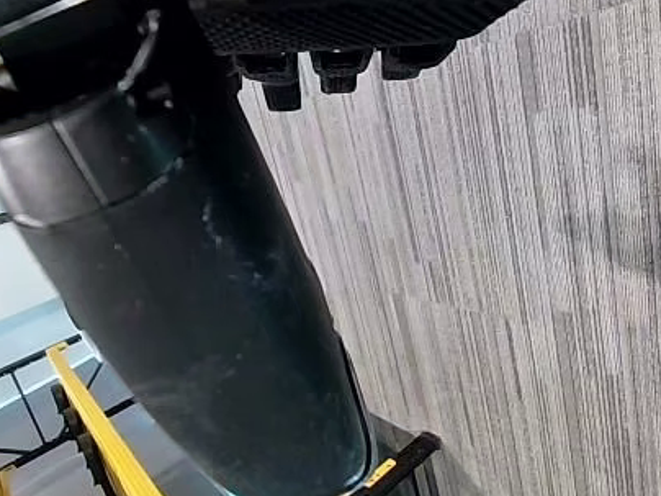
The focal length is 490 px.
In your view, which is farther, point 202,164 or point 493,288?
point 493,288

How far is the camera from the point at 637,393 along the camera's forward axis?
2.370 ft

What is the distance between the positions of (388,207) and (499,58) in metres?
0.346

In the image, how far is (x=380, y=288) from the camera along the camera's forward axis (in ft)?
3.441

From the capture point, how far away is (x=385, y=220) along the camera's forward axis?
0.970 metres

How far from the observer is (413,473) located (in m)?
1.158

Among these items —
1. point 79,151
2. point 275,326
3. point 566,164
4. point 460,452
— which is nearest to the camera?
point 79,151

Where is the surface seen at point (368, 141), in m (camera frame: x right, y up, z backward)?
(0.071, 0.203, -0.935)

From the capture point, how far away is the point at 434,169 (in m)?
0.840

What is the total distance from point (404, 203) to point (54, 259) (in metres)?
0.874

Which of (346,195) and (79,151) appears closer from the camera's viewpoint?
(79,151)

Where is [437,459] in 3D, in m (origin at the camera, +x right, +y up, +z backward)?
(0.220, -0.437, -1.079)

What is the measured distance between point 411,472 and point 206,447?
1113mm

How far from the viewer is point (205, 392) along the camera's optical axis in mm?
78

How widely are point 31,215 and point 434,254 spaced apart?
874 mm

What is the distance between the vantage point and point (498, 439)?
93.5 centimetres

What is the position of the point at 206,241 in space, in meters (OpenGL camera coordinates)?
(-0.018, 0.001, -0.069)

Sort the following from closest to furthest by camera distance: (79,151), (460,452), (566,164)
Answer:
(79,151), (566,164), (460,452)

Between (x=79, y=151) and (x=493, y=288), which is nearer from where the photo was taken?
(x=79, y=151)

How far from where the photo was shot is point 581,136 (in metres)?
0.641

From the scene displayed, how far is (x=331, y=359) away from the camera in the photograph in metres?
0.091

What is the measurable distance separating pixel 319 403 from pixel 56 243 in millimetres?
51

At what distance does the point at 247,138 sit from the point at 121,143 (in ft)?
0.068
